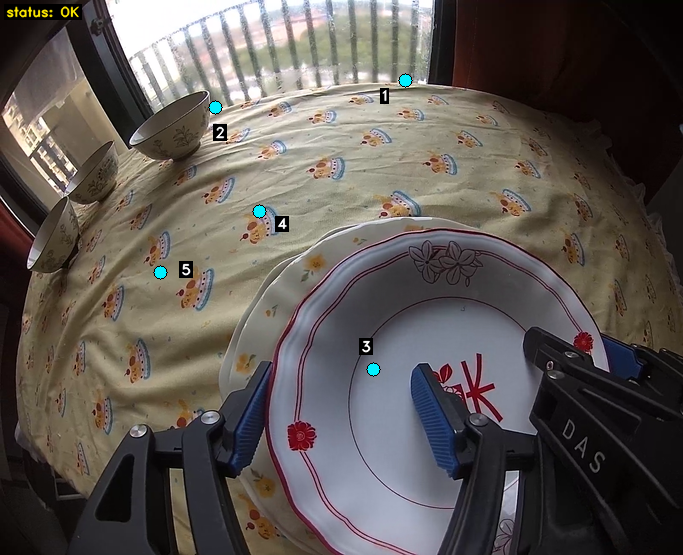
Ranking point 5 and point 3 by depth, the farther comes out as point 5.
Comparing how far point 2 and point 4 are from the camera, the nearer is point 4.
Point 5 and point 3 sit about 8.3 inches from each other.
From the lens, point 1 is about 56.5 inches away.
